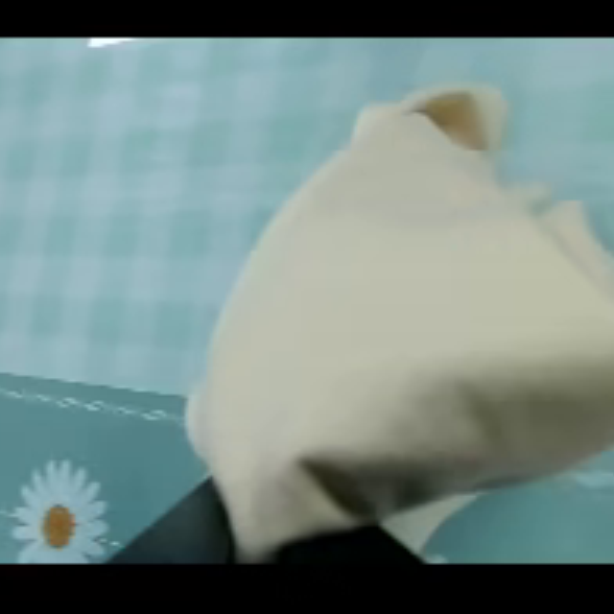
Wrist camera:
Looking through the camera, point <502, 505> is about 18.3 in away.
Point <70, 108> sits 28.1 in from the camera.
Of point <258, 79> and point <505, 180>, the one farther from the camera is point <258, 79>.
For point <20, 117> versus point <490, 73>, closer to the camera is point <490, 73>.
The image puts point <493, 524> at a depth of 18.4 in.
